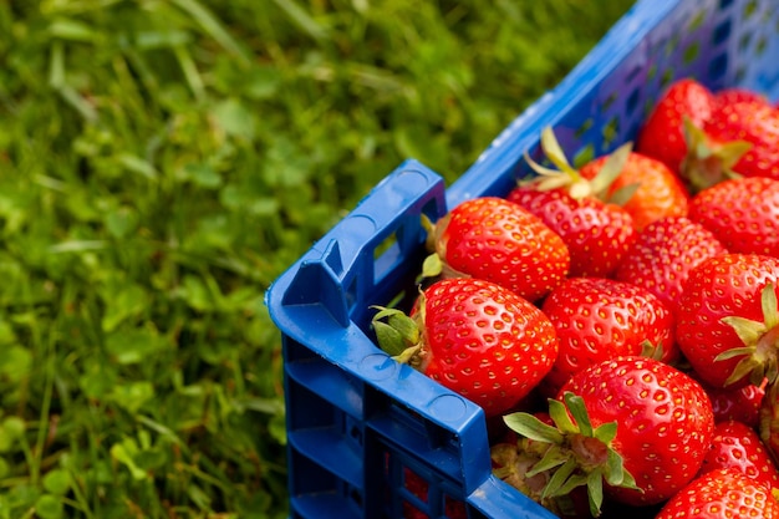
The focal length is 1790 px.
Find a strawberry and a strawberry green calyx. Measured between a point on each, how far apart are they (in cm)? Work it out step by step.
Strawberry: at (622, 431), depth ≈ 42.4 cm
Strawberry green calyx: at (574, 174), depth ≈ 50.1 cm
Offset in the image plane ≈ 6.5 cm
Depth offset = 50.1 - 42.4 = 7.7 cm
Straight-line distance = √(offset in the image plane² + depth offset²) = √(6.5² + 7.7²) = 10.1 cm
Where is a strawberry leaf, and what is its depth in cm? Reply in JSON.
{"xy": [533, 428], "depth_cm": 42.6}
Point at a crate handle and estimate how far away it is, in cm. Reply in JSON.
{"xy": [361, 239], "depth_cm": 44.8}
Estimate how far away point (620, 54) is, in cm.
54.2
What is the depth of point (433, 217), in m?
0.48
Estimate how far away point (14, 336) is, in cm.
55.8
